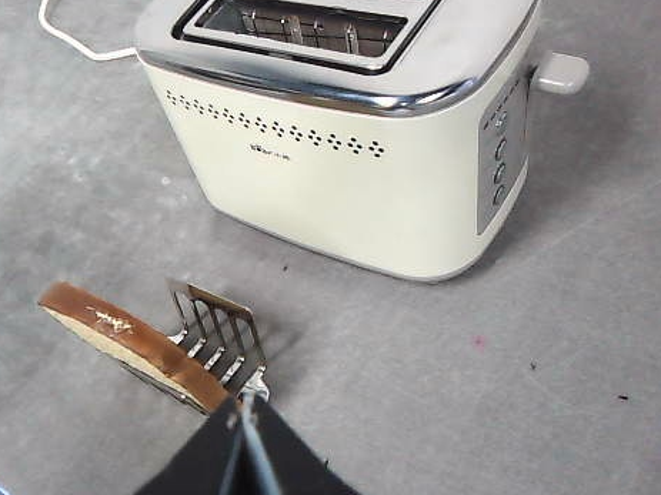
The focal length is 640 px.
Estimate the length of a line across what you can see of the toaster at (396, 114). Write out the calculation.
Actual size ≈ 23.8 cm
Edge pixels: (166, 114), (526, 114)
Size in pixels = 526 - 166 = 360 px
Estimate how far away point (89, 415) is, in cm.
49.2
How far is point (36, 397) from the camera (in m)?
0.517
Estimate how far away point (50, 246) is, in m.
0.610
